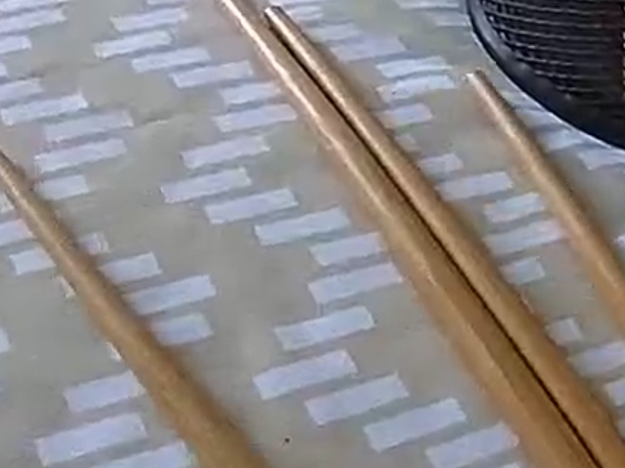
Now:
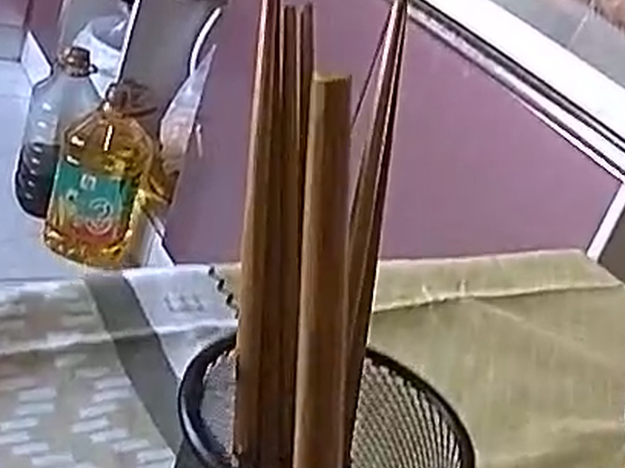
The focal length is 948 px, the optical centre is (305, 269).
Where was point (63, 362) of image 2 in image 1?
out of view
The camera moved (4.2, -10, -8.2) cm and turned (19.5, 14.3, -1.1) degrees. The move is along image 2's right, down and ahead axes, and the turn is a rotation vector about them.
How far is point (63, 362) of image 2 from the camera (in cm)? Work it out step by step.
In image 1: out of view, so can't triangulate
Depth by eye ≈ 38.8 cm
